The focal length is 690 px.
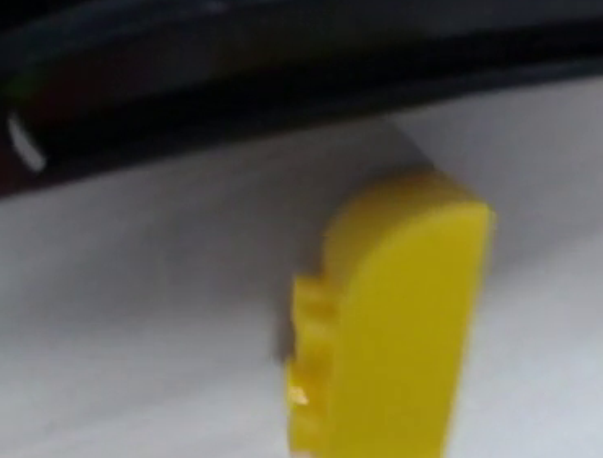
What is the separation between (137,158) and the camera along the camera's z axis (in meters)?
0.08

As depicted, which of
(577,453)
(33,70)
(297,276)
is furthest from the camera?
(577,453)

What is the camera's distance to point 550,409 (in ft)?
0.43

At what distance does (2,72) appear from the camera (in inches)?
2.61

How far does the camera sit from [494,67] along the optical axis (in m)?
0.08

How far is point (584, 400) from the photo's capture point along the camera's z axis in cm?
13.2

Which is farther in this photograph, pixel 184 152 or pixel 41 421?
pixel 41 421

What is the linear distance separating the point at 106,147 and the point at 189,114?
0.037 ft

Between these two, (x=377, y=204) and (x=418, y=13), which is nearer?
(x=418, y=13)

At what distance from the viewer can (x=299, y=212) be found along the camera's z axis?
118 mm

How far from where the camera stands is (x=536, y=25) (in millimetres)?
77

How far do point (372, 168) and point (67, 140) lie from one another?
0.06 meters

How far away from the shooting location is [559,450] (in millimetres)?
135

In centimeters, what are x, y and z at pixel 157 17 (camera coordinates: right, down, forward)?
(-1.5, -2.1, 6.6)

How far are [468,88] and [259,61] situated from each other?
2.7cm

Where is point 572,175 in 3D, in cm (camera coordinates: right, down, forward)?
(5.0, -1.0, 12.0)

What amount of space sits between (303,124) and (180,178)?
0.04 metres

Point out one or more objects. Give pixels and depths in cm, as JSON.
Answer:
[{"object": "curved yellow lego", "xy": [382, 364], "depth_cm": 9.2}, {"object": "black container", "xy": [310, 39], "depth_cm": 7.3}]
